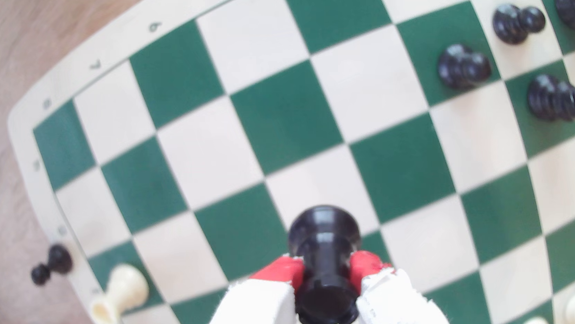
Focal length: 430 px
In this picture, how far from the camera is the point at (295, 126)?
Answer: ~17.8 centimeters
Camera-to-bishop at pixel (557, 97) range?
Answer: ~13.9 centimeters
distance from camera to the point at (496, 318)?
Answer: ~18.1 centimeters
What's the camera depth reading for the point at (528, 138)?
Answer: ~16.5 centimeters
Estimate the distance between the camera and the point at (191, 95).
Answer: ~18.1 centimeters
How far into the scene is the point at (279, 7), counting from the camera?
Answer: ~17.0 centimeters
